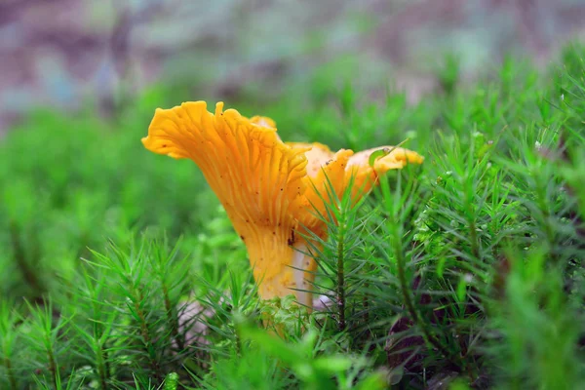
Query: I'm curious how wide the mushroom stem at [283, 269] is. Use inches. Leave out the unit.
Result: 0.6
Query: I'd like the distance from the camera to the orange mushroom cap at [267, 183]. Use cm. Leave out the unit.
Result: 14.1
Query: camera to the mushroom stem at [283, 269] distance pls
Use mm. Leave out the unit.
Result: 147
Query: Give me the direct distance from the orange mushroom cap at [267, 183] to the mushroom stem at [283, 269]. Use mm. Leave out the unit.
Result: 20
